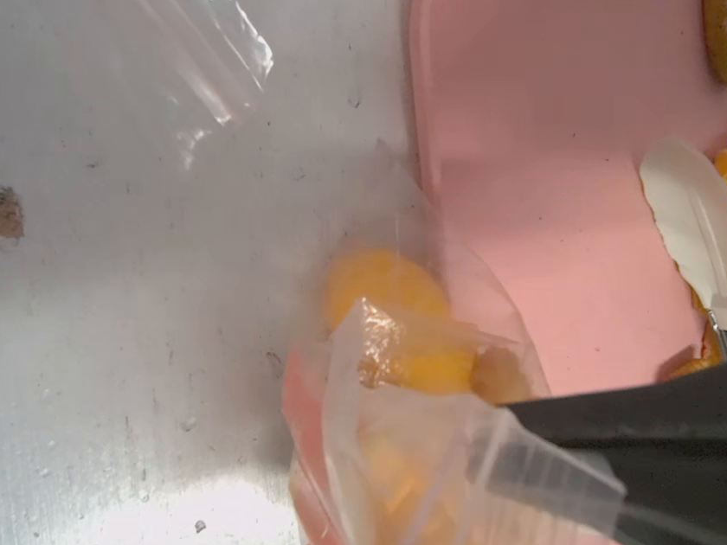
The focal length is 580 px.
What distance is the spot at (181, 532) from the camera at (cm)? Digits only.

17.8

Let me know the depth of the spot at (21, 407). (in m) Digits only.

0.153

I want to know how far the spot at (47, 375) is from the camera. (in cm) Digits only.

15.5

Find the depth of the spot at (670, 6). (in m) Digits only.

0.258

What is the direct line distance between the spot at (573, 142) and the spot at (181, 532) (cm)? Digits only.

20.0

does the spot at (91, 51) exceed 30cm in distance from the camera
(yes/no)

No

